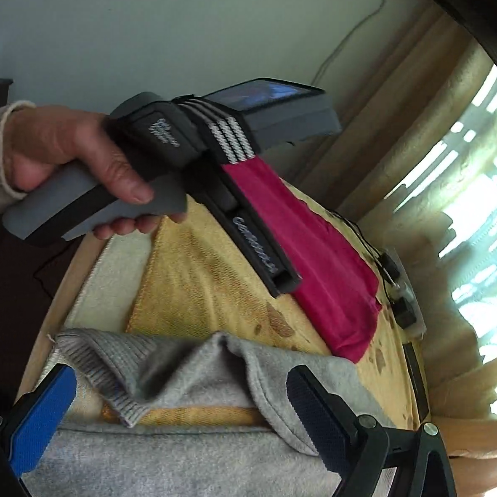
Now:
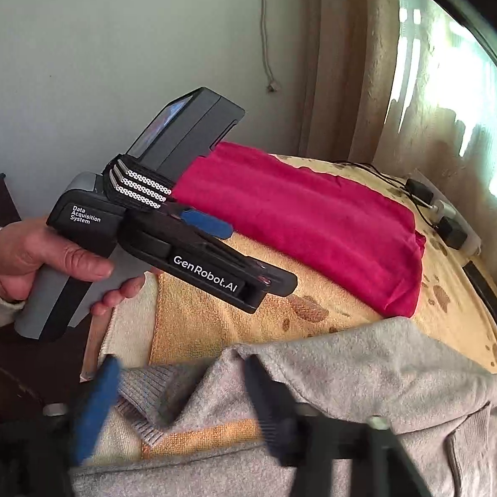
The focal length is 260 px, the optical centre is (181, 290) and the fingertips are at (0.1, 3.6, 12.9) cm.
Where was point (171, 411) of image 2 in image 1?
[151, 382]
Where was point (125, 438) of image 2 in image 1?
[86, 395]
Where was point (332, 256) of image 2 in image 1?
[310, 287]
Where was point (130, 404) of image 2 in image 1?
[108, 366]
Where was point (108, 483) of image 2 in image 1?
[62, 442]
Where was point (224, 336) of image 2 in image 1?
[204, 319]
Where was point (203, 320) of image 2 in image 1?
[188, 298]
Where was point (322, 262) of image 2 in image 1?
[301, 288]
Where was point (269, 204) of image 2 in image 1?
[270, 218]
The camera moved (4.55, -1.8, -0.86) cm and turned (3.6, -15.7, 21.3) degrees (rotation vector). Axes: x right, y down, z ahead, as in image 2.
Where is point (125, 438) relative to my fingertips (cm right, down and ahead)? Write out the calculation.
Match in image 1: (86, 395)
Lens distortion: noticeable, but triangulation still works here
Without the rotation = (86, 395) rotated by (-3.6, 15.7, -21.3) degrees = (204, 424)
Parallax in x = 204 - 125 = 79 px
Pixels from centre = 204 - 181 = 23 px
Depth = (focal length · move right - pixels from centre · move ahead) / parallax = (260 · 4.55 - 23 · (-0.86)) / 79 = (1183 - (-19.78)) / 79 = 1202.78 / 79 = 15.2 cm
Right of the camera ≈ -3.8 cm
Down from the camera ≈ 10.0 cm
Offset = (right, down, depth) - fingertips = (-3.8, 10.0, 15.2) - (0.1, 3.6, 12.9) = (-3.9, 6.4, 2.3) cm
Between the fingers? no
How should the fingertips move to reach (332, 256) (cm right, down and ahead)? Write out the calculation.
Match in image 1: (310, 287)
Lens distortion: too large to triangulate
Depth ≈ 21.7 cm
Right of the camera ≈ 14.5 cm
Down from the camera ≈ -3.2 cm
Offset = (right, down, depth) - fingertips = (14.5, -3.2, 21.7) - (0.1, 3.6, 12.9) = (14.4, -6.8, 8.8) cm
Between the fingers? no
